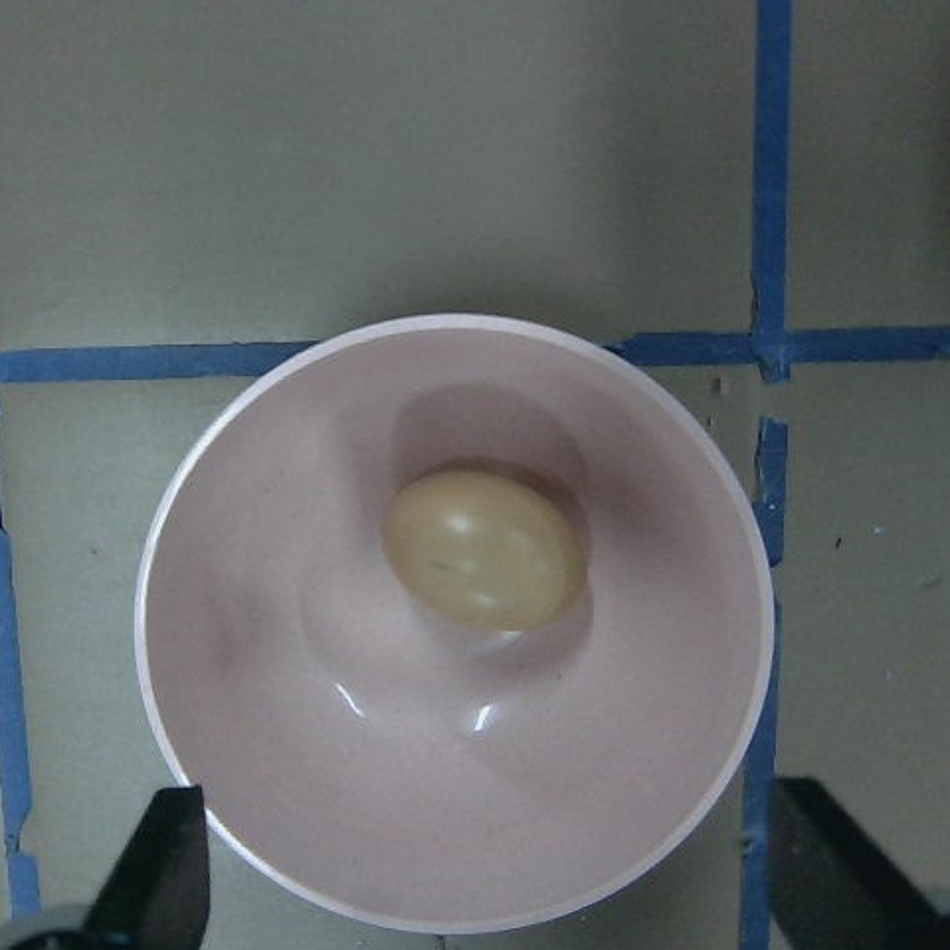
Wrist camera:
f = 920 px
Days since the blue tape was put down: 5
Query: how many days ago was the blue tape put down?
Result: The blue tape was put down 5 days ago.
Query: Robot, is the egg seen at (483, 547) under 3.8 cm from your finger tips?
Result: no
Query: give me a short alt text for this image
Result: A tan egg-shaped object sits inside a round pink bowl on a surface marked with blue tape.
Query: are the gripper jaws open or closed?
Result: Open, spread apart.
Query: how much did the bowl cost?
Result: Can't tell from the photo.
